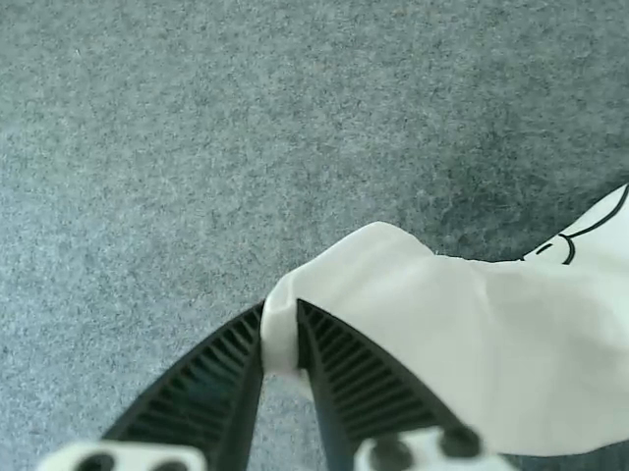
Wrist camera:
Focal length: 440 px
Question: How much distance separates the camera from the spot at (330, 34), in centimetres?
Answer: Around 33.5 cm.

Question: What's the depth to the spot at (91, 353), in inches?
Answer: Around 13.1 in.

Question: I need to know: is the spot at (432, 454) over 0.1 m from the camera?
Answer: No.

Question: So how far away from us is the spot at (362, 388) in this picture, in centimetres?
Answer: Around 9.5 cm.

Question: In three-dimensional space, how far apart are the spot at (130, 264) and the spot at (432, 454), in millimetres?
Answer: Around 309 mm.

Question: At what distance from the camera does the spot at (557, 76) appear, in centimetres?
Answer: Around 29.1 cm.

